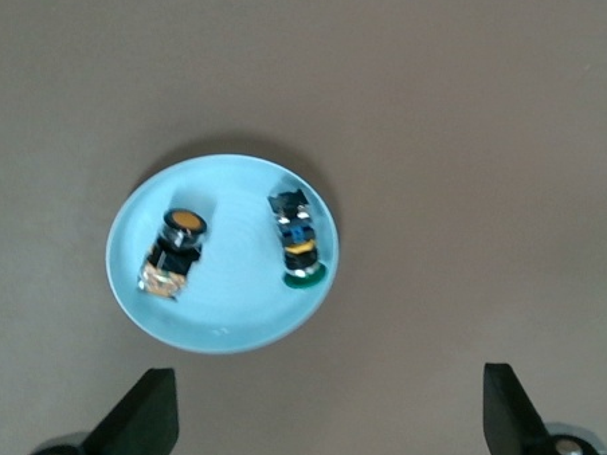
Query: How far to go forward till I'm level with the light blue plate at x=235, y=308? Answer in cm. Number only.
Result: 29.4
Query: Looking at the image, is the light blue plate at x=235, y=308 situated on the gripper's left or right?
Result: left
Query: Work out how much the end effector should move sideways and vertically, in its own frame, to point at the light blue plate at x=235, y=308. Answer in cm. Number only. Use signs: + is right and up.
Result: -10.8, -7.8
